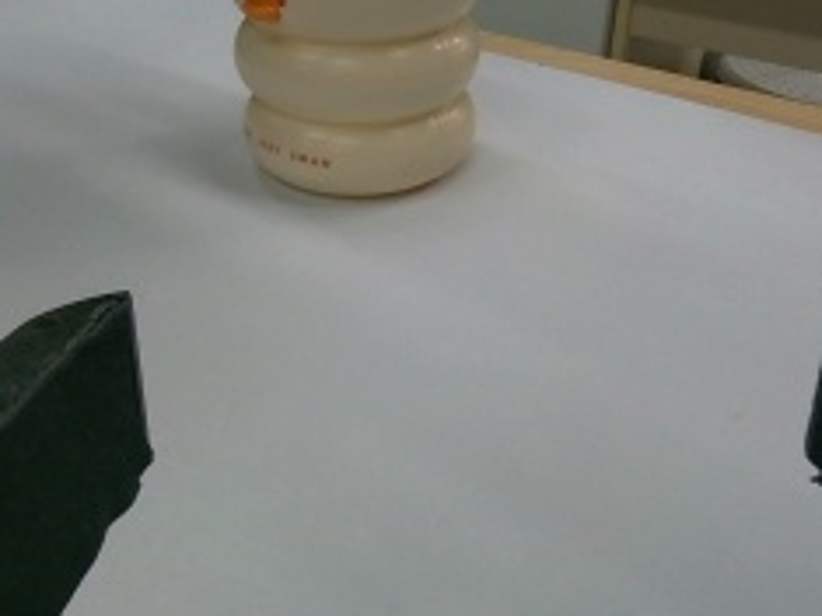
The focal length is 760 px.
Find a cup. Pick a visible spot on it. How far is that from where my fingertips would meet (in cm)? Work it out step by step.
Where the fingertips would meet: pixel (471, 320), depth ≈ 11.2 cm
Cup: pixel (358, 36), depth ≈ 27.8 cm
Forward = object depth - fingertip depth = 27.8 - 11.2 = 16.6 cm
Right of the fingertips ≈ -2.8 cm
Down from the fingertips ≈ -9.4 cm
Total distance = √(forward² + right² + down²) = √(16.6² + (-2.8)² + (-9.4)²) = 19.3 cm
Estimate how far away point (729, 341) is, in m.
0.24
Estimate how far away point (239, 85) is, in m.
0.43
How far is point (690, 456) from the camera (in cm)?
20.4
